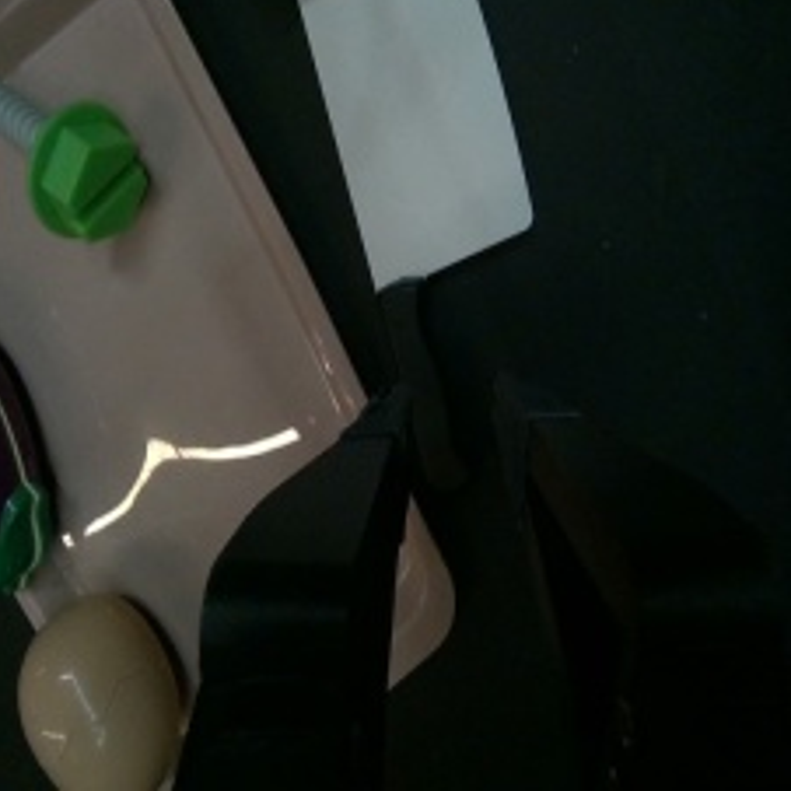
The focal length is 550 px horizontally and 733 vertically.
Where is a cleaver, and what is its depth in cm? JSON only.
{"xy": [418, 89], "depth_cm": 18.4}
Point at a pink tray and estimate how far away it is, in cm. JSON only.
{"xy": [225, 281], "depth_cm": 19.5}
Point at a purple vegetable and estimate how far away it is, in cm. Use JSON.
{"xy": [1, 456], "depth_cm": 19.1}
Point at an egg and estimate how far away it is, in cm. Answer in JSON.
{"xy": [92, 694], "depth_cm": 17.6}
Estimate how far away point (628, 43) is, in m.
0.18
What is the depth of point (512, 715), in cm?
20.5
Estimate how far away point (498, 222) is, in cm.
18.5
